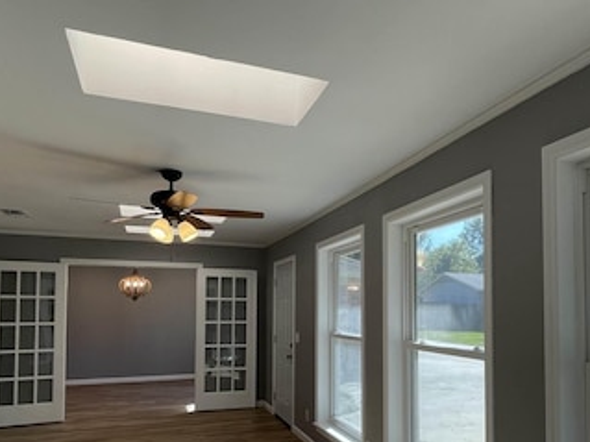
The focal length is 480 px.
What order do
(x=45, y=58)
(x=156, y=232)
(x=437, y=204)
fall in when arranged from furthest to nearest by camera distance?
(x=156, y=232) > (x=437, y=204) > (x=45, y=58)

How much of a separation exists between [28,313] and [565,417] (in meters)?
6.34

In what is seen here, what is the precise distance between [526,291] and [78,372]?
30.4 feet

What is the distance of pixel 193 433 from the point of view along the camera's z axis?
17.6 ft

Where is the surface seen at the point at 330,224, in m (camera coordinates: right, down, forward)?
(0.37, 0.07, 4.58)

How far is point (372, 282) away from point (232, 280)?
12.5 ft

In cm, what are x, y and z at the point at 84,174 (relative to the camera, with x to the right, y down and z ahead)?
(-146, -28, 377)

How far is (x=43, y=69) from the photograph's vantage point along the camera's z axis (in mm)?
2217

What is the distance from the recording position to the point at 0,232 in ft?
21.1

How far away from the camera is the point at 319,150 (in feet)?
9.98

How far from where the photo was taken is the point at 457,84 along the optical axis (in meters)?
2.10

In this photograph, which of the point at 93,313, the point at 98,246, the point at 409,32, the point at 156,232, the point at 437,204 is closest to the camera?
the point at 409,32

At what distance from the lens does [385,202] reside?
3.45 m

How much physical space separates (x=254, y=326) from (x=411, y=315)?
13.6 ft

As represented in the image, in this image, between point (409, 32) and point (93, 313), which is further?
point (93, 313)

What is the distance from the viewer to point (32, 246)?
652 centimetres

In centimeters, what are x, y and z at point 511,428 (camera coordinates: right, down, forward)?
(100, 96, 196)

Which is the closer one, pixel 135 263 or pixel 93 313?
pixel 135 263

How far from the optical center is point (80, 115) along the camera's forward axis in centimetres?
268

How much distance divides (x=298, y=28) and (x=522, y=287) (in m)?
1.39

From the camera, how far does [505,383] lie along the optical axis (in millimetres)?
2030

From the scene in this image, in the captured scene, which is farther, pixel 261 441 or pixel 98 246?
pixel 98 246

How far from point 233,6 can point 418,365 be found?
2427 mm
